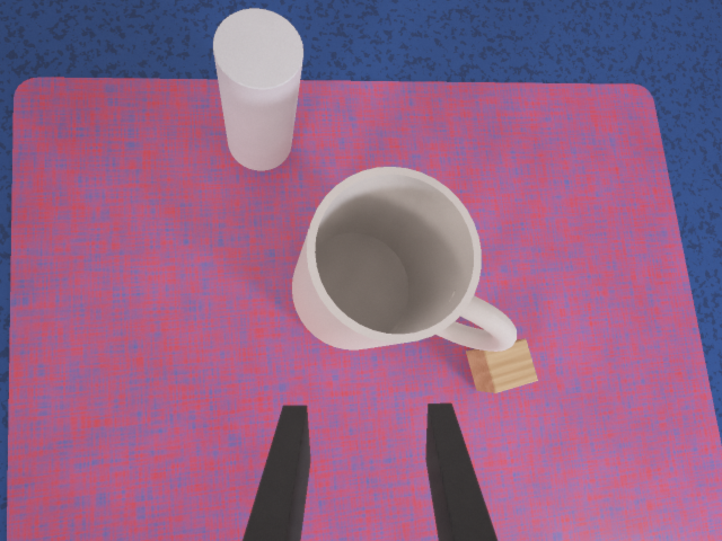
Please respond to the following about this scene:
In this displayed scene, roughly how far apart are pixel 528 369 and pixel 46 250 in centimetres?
24.9

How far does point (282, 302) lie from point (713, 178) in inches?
11.45

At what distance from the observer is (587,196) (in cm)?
32.0

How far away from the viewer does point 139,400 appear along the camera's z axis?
0.254 meters

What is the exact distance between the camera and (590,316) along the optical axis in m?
0.306

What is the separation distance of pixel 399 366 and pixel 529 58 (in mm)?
212

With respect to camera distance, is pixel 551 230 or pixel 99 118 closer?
pixel 99 118

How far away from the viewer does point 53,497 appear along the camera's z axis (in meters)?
0.240

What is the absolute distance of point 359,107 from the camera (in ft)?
0.992

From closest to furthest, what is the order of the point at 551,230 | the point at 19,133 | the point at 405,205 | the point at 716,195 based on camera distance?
the point at 405,205
the point at 19,133
the point at 551,230
the point at 716,195

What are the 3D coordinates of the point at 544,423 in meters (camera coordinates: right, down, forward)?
(0.102, 0.085, 0.289)

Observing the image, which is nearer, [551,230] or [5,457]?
[5,457]

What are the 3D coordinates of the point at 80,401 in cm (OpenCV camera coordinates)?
(-13.4, 6.3, 24.9)

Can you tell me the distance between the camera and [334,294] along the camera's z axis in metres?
0.276

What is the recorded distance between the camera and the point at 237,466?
0.257m

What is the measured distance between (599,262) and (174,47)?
0.904ft

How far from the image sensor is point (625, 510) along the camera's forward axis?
28.9 cm

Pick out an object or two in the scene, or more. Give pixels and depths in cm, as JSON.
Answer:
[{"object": "mug", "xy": [394, 266], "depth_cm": 28.5}, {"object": "block", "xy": [502, 367], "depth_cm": 26.4}, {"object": "cylinder", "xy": [258, 85], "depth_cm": 20.0}]
